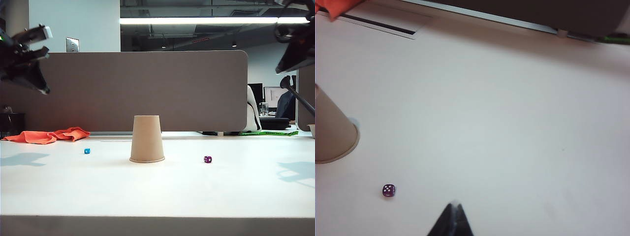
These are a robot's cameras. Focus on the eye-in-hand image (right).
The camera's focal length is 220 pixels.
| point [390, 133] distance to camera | 34.4 cm |
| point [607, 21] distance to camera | 45.8 cm |
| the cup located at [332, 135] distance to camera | 29.1 cm |
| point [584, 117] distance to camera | 37.0 cm |
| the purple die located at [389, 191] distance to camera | 27.6 cm |
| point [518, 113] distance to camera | 37.4 cm |
